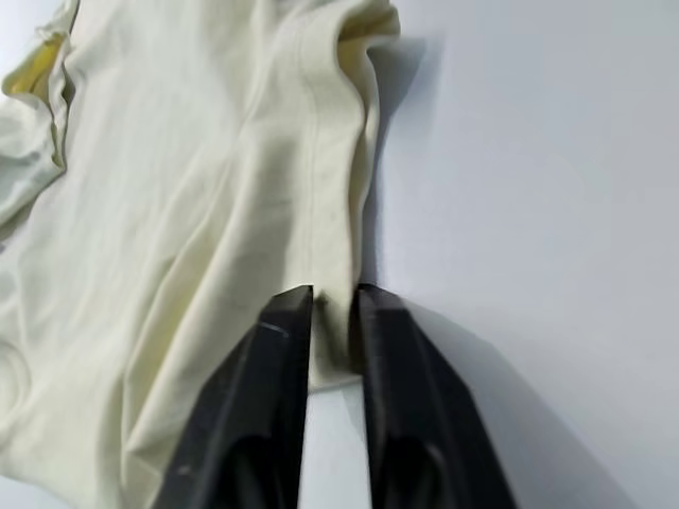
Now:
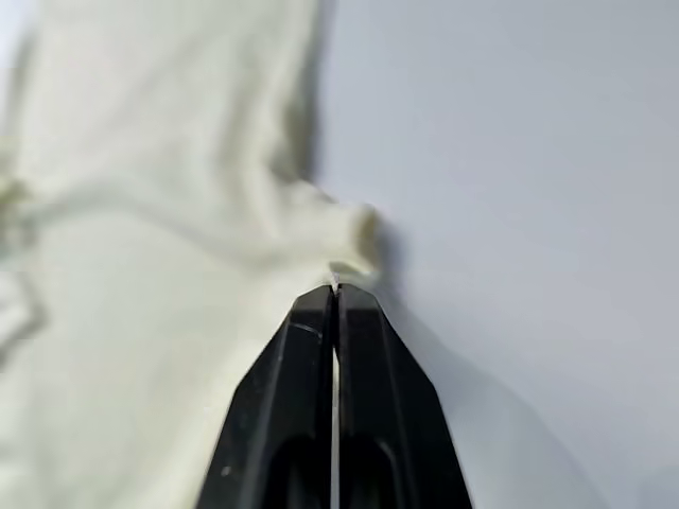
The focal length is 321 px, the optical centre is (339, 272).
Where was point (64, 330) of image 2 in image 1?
[183, 180]
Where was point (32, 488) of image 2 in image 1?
[170, 369]
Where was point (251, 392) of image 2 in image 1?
on the gripper
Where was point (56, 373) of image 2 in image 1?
[183, 232]
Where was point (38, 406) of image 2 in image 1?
[167, 273]
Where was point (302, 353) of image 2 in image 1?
on the gripper
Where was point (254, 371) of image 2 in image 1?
on the gripper
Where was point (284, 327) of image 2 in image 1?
on the gripper
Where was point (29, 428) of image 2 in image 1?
[159, 301]
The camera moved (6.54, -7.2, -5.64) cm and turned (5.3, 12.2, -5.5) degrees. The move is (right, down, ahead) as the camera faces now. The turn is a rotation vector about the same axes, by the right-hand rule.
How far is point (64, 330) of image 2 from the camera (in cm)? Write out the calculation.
In image 1: (183, 180)
Lens distortion: small
Without the rotation = (183, 180) rotated by (-5.3, -12.2, 5.5) degrees = (103, 182)
Disparity in y = 182 − 330 = -148 px
Pixels from centre = 182 − 272 = -90 px
Depth = (focal length × move down − pixels from centre × move ahead) ÷ disparity = (321 × (-7.2) − (-90) × (-5.64)) ÷ (-148) = (-2311.2 − 507.6) ÷ (-148) = -2818.8 ÷ (-148) = 19.0 cm
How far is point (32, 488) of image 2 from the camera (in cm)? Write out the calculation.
In image 1: (170, 369)
Lens distortion: too large to triangulate
Estimated depth ≈ 16.4 cm
